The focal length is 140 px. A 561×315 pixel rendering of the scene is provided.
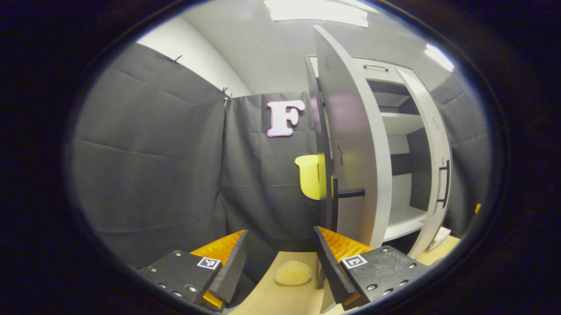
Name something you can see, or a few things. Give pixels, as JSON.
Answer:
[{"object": "round yellowish coaster", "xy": [292, 273]}]

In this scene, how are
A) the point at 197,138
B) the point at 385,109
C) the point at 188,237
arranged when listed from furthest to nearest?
the point at 197,138 > the point at 385,109 > the point at 188,237

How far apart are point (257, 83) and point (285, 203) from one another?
10.175ft

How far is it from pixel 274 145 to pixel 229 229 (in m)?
0.723

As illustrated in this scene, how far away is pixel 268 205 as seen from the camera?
81.8cm

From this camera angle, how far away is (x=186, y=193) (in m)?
0.602

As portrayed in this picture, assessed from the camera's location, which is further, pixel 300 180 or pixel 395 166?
pixel 300 180

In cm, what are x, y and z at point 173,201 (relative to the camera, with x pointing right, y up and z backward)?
(-52.0, -23.0, -51.0)

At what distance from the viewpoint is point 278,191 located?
0.830 m

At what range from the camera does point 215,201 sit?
0.792 m

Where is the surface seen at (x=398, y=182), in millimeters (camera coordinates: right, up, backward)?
(609, -133, -527)

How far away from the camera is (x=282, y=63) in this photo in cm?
210.1

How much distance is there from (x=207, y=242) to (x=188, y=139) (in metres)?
0.697

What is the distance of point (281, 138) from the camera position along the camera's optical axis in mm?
934

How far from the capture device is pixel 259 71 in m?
2.322

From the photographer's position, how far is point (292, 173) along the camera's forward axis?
33.33 inches

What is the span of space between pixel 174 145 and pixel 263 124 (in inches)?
24.97

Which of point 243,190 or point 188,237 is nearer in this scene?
point 188,237
